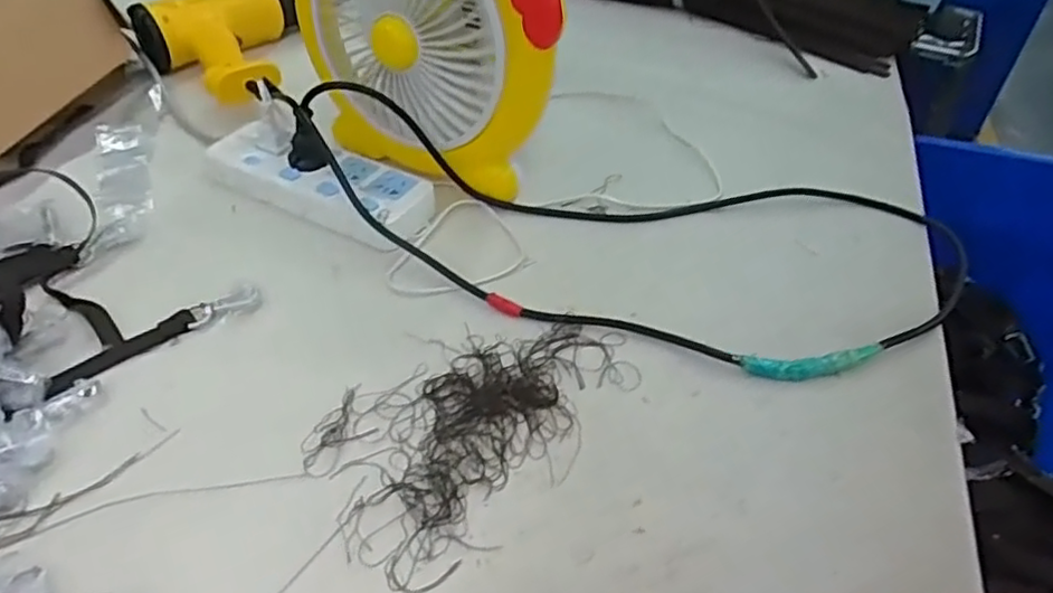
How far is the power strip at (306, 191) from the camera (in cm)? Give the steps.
Edges: (211, 145), (426, 225)
Real span: about 19.7 cm
Span in pixels = sqrt((426 - 211)^2 + (225 - 145)^2) = 229 px
Focal length: about 720 px
Depth = focal length * real span / span in pixels = 720 * 19.7 / 229 = 61.9 cm
